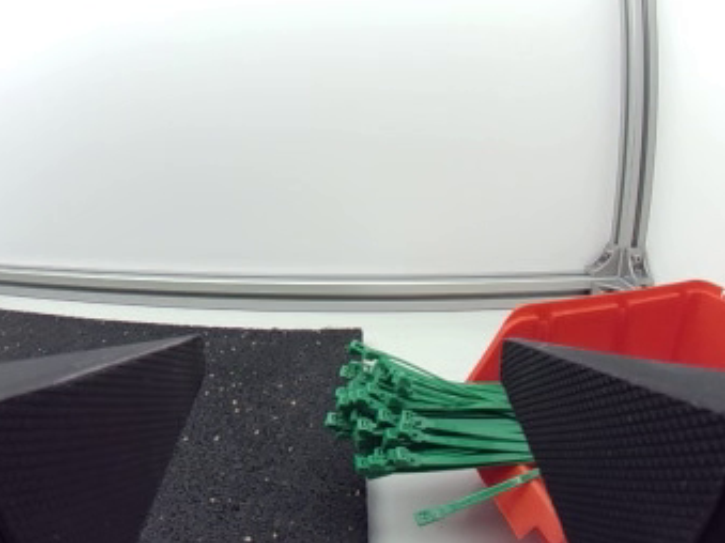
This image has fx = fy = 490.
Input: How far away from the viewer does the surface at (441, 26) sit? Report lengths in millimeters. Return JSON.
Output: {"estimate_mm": 552}
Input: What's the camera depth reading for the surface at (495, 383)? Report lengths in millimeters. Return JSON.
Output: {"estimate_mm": 304}
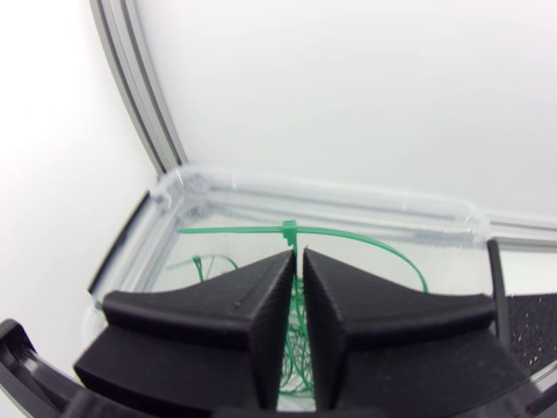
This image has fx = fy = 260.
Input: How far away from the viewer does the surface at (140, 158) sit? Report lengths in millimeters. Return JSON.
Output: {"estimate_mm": 348}
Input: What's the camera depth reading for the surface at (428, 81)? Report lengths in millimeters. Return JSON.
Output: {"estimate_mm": 216}
